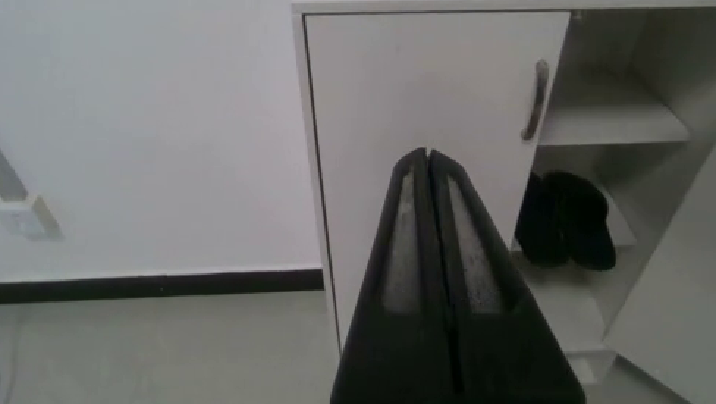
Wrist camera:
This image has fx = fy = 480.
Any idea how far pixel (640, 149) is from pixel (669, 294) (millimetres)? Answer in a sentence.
It's about 216 mm.
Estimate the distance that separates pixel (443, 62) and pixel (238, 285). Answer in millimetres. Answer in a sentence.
They're about 779 mm apart.
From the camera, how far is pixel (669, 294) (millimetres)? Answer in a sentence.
It's about 660 mm away.
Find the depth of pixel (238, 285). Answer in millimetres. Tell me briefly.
About 1054 mm.
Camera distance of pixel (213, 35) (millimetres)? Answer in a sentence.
It's about 675 mm away.
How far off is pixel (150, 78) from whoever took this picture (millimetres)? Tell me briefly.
Close to 720 mm.
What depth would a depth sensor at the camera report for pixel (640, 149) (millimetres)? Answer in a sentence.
The camera is 691 mm from pixel (640, 149).
